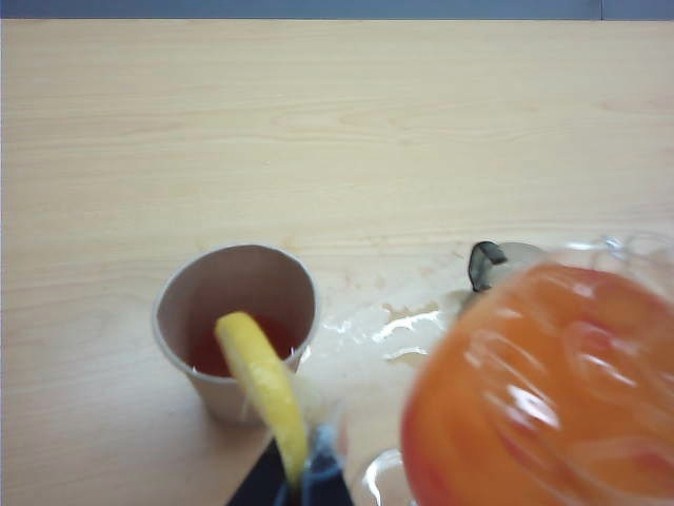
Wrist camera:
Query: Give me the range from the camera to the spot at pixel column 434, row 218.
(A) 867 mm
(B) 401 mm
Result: (B)
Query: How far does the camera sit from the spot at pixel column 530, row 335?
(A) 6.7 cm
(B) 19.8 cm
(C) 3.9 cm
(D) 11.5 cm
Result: (D)
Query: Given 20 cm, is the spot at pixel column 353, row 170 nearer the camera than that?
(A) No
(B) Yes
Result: (A)
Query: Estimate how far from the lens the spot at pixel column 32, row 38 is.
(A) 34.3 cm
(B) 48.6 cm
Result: (B)
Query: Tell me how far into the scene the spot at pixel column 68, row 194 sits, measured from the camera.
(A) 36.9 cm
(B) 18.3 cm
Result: (A)
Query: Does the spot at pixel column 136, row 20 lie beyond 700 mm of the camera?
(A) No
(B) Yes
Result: (A)
